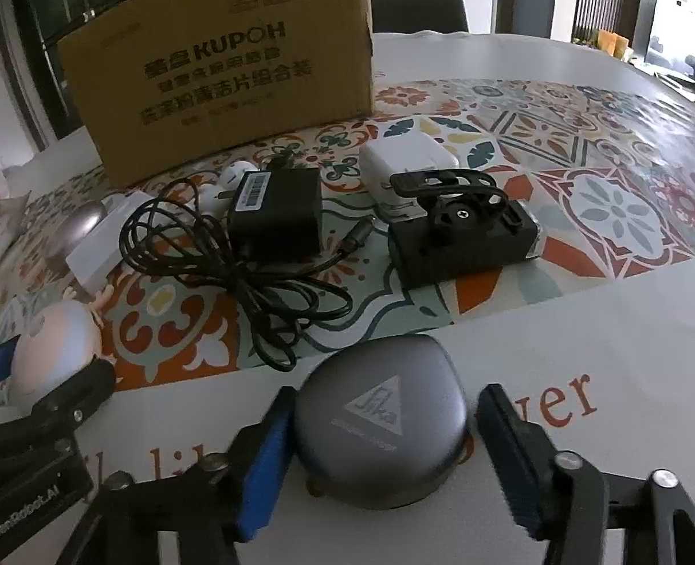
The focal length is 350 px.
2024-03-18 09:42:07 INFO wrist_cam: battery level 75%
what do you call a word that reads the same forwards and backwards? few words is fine a palindrome
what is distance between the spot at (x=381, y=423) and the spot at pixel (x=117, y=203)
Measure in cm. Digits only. 27.8
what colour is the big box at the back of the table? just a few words brown, like plain cardboard
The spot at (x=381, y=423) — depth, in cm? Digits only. 9.1
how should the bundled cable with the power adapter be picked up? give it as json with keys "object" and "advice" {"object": "power adapter with cable", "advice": "grip the adapter block rather than the cable, and lift slowly so the loops don't snag on nearby things"}
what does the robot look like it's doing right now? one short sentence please it seems to be gripping, or about to grip, a smooth rounded object on the table.
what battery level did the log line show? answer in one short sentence the log showed a battery level of 75%.
